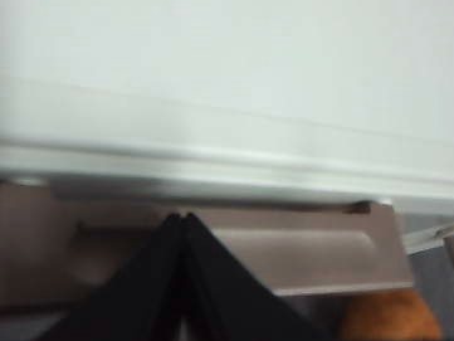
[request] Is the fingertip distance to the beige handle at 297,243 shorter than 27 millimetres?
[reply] no
